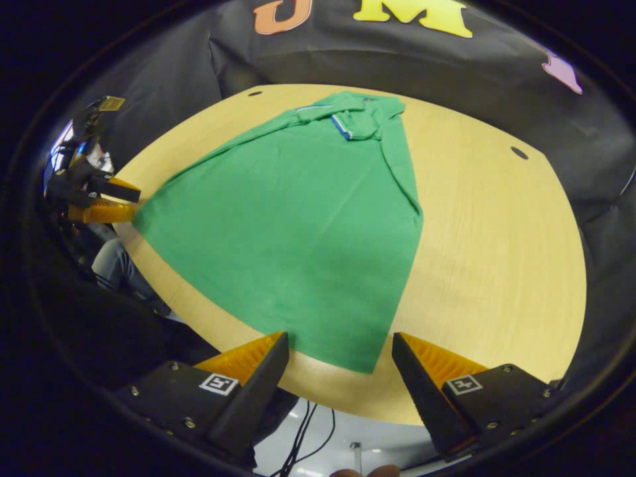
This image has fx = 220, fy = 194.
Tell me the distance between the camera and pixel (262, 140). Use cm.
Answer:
32.5cm
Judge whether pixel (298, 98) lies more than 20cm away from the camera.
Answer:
yep
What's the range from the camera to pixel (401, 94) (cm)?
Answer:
48.7cm
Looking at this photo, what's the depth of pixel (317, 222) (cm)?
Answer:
21.6cm
